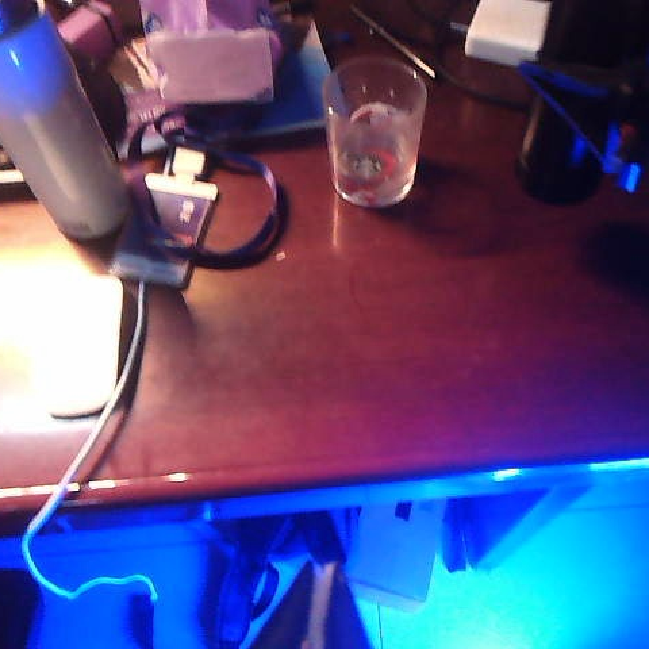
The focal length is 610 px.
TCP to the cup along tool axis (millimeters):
403
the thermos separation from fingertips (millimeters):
378
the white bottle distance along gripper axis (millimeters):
348
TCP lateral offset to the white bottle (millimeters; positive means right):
-218
